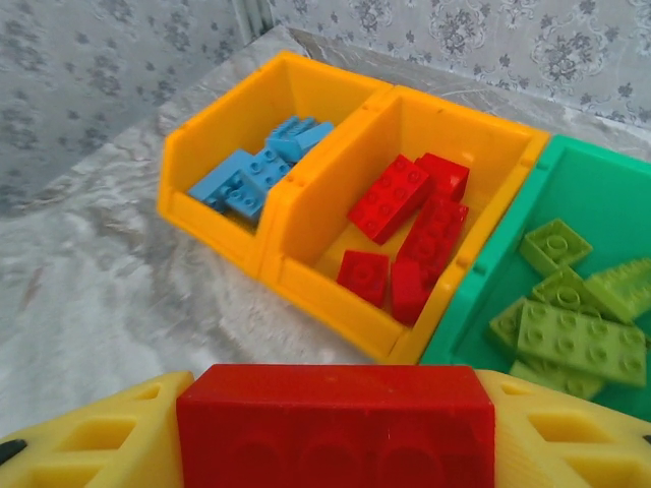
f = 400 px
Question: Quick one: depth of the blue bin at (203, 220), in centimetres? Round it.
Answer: 30 centimetres.

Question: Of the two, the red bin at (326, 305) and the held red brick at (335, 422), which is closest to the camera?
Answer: The held red brick.

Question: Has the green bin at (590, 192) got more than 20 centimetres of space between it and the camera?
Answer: Yes.

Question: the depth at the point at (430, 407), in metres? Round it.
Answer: 0.07 metres.

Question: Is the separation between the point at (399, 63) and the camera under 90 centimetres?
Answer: Yes.

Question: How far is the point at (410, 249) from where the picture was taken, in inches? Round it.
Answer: 11 inches.

